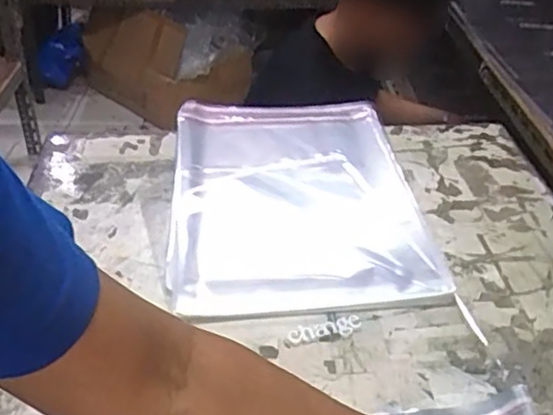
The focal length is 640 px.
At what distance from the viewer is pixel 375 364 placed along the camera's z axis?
2.049ft

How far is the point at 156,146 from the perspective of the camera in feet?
3.070

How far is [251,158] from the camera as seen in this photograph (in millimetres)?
906

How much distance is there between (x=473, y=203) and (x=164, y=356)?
0.604 meters

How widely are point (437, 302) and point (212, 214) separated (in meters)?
0.305

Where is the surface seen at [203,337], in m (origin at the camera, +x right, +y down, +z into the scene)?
(-0.042, 0.075, 0.371)

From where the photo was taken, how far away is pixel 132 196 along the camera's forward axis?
2.734 ft

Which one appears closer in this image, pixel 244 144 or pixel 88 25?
pixel 244 144

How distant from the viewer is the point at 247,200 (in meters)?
0.843

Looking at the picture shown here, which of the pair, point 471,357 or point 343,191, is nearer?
point 471,357

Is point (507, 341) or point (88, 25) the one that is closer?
point (507, 341)

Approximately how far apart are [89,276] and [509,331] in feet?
1.640

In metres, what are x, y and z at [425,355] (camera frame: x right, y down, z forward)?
(0.149, 0.147, 0.631)

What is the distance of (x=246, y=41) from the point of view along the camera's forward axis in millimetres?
2462

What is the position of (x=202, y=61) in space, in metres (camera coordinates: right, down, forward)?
(-0.263, -0.522, 2.303)

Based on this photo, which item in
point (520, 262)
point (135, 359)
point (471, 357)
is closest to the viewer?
point (135, 359)

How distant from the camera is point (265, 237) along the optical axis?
0.799 m

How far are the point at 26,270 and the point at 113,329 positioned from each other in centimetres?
5.4

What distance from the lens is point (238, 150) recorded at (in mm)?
915

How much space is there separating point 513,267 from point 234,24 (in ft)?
6.317

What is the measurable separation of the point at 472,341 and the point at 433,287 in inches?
3.04

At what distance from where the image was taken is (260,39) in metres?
2.615

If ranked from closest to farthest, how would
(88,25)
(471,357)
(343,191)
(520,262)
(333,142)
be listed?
(471,357) → (520,262) → (343,191) → (333,142) → (88,25)
